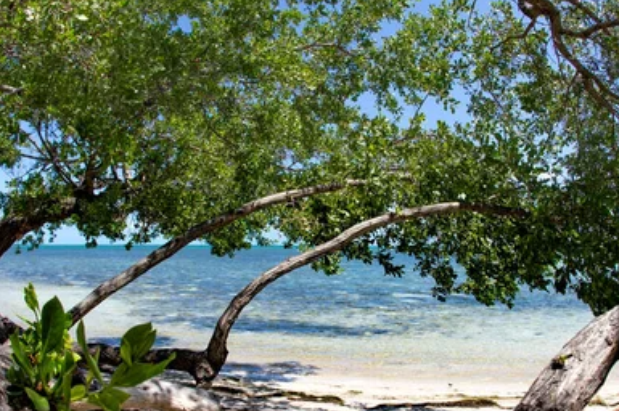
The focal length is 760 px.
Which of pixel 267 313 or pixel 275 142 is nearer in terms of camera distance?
pixel 275 142

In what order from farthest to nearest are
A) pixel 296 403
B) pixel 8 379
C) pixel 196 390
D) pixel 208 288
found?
1. pixel 208 288
2. pixel 296 403
3. pixel 196 390
4. pixel 8 379

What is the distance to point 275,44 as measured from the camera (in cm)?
866

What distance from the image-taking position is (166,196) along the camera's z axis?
27.9 feet

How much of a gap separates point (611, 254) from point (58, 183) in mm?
5943

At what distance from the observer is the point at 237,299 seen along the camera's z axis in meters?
6.82

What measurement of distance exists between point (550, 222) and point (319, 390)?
6.52 metres

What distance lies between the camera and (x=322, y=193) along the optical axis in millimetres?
7927

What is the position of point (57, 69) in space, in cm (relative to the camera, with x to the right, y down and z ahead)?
(-212, -114, 657)

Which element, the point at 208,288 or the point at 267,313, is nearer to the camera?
the point at 267,313

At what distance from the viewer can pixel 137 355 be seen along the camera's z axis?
2.26 metres

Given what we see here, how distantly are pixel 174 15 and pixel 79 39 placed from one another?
3070mm

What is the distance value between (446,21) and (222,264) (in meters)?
70.3

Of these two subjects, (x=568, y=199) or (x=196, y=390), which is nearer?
(x=196, y=390)

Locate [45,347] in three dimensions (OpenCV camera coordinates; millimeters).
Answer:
(-816, 442, 2372)

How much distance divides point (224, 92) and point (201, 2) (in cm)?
109

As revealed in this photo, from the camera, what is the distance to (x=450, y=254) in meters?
8.25

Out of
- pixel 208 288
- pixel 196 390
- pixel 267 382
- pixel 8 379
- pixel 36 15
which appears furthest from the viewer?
pixel 208 288

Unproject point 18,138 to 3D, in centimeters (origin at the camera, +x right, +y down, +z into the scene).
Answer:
(-281, -64, 755)

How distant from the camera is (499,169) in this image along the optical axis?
6.53 metres

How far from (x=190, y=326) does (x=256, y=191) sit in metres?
18.1

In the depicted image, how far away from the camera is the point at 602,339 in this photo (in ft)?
8.99

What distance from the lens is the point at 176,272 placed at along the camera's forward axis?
210ft
